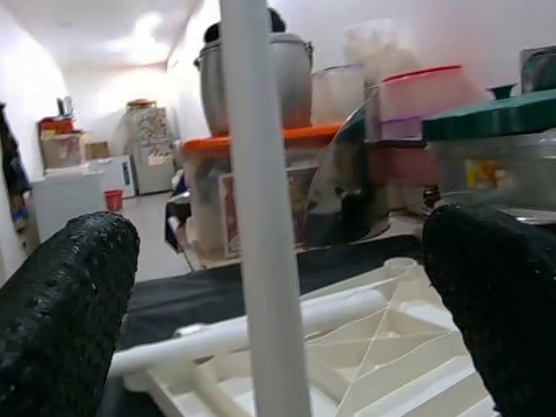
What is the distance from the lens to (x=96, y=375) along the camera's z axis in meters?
0.073

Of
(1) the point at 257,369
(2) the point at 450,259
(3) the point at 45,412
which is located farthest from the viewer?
(1) the point at 257,369

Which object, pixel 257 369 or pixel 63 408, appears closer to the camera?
pixel 63 408

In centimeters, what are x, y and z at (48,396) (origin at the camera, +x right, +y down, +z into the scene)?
(-3.0, 2.4, 6.0)

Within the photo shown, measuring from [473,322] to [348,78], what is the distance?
1206 mm

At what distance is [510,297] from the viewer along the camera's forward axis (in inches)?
2.98

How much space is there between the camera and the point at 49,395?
60 millimetres

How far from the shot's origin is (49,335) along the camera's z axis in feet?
0.204

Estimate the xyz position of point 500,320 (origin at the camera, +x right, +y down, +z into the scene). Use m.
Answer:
(0.035, 0.018, 0.077)

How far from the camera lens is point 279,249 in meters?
0.252

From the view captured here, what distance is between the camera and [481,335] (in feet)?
0.271

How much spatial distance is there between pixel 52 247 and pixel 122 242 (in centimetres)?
1.6

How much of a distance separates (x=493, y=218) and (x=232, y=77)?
175 millimetres

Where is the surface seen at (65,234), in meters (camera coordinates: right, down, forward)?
(-0.038, 0.005, 0.083)

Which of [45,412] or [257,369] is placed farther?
[257,369]

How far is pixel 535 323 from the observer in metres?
0.070

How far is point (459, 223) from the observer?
0.094 meters

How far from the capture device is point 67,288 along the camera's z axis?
0.227ft

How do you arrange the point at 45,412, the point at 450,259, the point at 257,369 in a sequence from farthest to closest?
the point at 257,369 > the point at 450,259 > the point at 45,412

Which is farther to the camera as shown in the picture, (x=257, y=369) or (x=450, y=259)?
(x=257, y=369)

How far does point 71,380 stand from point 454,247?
7.0cm
